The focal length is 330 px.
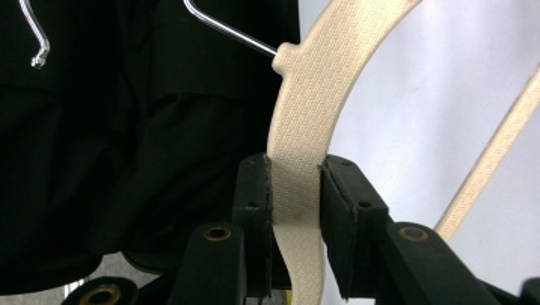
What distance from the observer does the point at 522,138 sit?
19.8cm

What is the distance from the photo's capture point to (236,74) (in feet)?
0.900

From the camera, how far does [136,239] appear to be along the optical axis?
288 millimetres

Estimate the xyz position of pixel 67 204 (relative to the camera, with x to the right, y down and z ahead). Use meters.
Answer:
(-0.159, 0.041, 0.253)

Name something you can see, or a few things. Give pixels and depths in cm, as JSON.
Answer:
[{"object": "metal hook", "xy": [227, 27], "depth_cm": 27.0}]

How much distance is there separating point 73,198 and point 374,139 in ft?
0.759

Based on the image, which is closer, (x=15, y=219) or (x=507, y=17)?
(x=507, y=17)

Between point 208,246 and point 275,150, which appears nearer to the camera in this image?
point 208,246

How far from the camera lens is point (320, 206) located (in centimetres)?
8.8

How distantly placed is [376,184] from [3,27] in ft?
0.870

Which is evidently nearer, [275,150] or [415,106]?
[275,150]

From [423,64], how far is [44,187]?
280 millimetres

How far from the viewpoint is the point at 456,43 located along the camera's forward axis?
8.16 inches

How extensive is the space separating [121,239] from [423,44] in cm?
27.4

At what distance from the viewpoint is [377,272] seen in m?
0.071

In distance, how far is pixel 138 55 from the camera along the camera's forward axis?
1.029ft

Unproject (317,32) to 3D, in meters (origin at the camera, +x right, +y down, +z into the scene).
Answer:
(0.011, -0.028, 0.078)

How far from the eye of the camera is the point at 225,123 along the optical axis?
0.276 meters
